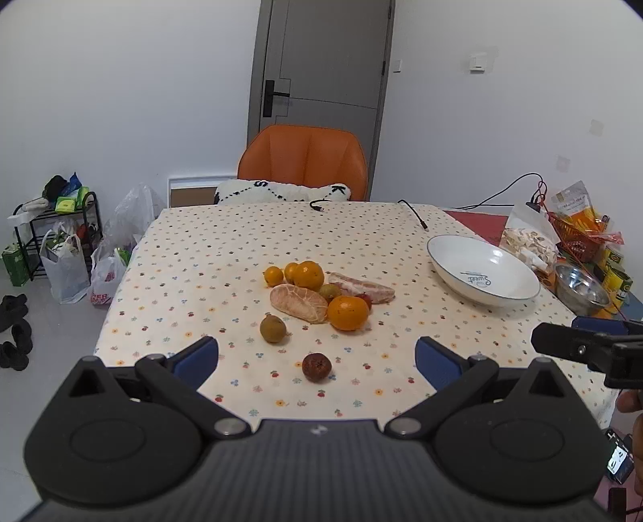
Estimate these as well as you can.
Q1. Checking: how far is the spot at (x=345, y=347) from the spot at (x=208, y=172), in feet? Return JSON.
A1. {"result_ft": 5.6}

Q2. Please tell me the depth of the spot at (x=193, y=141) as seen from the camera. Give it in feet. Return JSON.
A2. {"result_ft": 5.2}

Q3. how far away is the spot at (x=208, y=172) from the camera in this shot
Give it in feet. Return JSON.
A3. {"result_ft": 5.6}

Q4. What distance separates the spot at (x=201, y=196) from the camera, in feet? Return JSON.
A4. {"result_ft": 5.4}

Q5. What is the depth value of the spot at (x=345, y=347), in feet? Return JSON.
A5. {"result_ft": 1.0}

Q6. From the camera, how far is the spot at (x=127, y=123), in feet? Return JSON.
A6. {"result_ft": 4.5}

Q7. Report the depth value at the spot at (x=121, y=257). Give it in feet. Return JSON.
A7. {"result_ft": 4.3}

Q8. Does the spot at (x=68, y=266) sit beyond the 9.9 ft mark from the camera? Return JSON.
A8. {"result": false}

